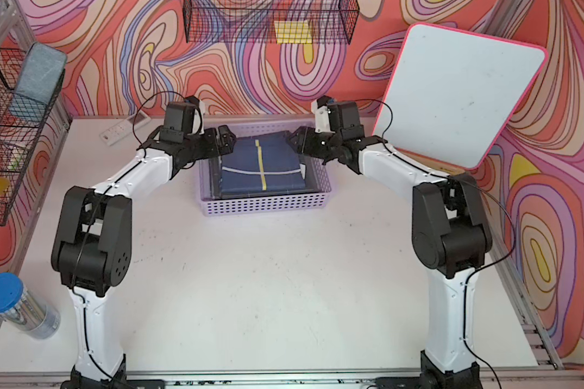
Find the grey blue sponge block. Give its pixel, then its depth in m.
(43, 68), 0.822 m
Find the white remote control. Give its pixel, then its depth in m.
(114, 134), 1.163 m
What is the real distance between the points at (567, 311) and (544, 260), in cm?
10.5
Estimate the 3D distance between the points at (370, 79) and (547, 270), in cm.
62.5
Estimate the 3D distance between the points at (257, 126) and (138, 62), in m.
0.38
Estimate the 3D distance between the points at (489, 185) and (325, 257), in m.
0.51
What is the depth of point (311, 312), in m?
0.86
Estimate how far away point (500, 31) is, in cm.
100.8
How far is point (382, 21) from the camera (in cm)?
102.8
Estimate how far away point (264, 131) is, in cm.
112.4
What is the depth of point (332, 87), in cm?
119.4
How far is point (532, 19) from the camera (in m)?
0.93
